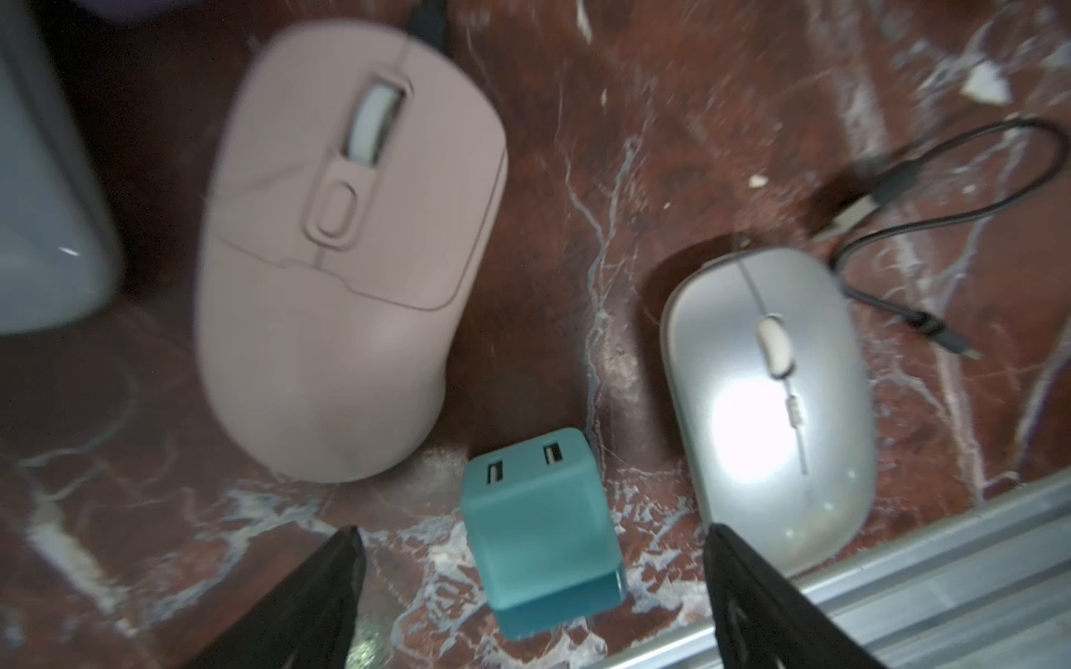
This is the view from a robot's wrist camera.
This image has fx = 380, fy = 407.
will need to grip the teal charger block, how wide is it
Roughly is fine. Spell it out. four centimetres
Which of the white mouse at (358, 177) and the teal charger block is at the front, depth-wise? the white mouse
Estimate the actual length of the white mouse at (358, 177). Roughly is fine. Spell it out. ten centimetres
